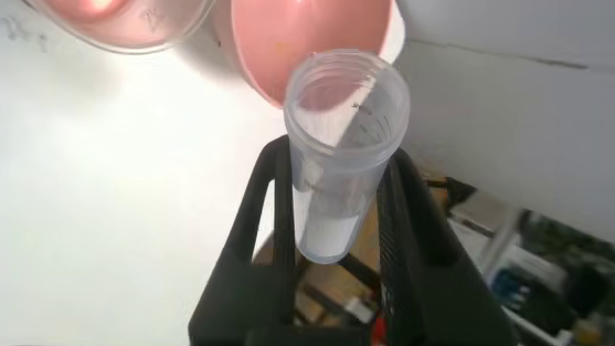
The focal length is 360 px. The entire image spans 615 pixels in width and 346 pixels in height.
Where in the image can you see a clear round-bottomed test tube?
(346, 130)

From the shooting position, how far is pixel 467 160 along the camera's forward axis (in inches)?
24.84

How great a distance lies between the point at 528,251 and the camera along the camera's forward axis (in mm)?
2478

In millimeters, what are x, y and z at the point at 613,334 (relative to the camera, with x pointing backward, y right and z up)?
(-2039, 1728, -910)

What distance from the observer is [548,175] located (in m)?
0.501

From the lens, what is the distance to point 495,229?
222.9cm

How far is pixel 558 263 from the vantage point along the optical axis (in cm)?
235.8

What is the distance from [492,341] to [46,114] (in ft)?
0.863

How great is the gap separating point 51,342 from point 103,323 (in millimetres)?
38

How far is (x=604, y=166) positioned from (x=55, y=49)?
1.749ft

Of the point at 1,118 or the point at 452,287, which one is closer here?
the point at 452,287

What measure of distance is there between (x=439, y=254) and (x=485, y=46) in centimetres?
37.4

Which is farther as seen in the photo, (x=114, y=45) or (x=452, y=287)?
(x=114, y=45)

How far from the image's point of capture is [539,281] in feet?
7.699

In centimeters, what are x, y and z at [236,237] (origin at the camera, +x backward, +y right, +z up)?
(-8.9, -1.7, -1.6)

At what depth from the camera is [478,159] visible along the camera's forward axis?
59.9cm

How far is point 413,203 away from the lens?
0.314 ft

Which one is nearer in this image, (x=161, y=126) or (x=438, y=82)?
(x=161, y=126)
